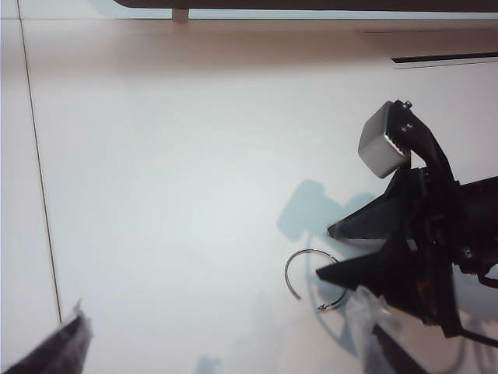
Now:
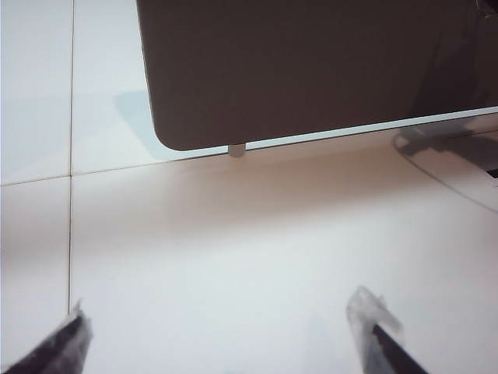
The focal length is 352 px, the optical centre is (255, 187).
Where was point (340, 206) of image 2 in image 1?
[268, 69]
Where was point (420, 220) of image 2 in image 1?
[330, 84]
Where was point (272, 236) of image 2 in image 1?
[210, 83]
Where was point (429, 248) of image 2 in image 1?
[334, 102]
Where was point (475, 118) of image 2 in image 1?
[389, 20]
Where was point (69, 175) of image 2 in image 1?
[19, 19]
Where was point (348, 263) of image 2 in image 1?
[270, 106]
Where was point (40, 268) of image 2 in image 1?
[2, 85]
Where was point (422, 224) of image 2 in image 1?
[332, 87]
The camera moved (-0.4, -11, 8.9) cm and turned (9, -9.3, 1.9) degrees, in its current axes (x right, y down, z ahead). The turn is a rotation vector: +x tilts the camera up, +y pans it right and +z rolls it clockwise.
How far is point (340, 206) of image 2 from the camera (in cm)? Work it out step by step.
Match in image 1: (268, 69)
Lens distortion: small
With the camera's turn undone = (268, 69) rotated by (-9, 9.3, -1.9) degrees = (322, 125)
Parallax in y = 125 - 206 = -81 px
Pixels from centre = 125 - 187 = -62 px
Depth = (focal length * move down - pixels from centre * move ahead) / parallax = (352 * (-11) - (-62) * 8.9) / (-81) = (-3872 - (-551.8)) / (-81) = -3320.2 / (-81) = 41.0 cm
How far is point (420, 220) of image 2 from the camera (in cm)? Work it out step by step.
Match in image 1: (330, 84)
Lens distortion: small
With the camera's turn undone = (330, 84) rotated by (-9, 9.3, -1.9) degrees = (386, 135)
Parallax in y = 135 - 220 = -85 px
Pixels from centre = 135 - 187 = -52 px
Depth = (focal length * move down - pixels from centre * move ahead) / parallax = (352 * (-11) - (-52) * 8.9) / (-85) = (-3872 - (-462.8)) / (-85) = -3409.2 / (-85) = 40.1 cm
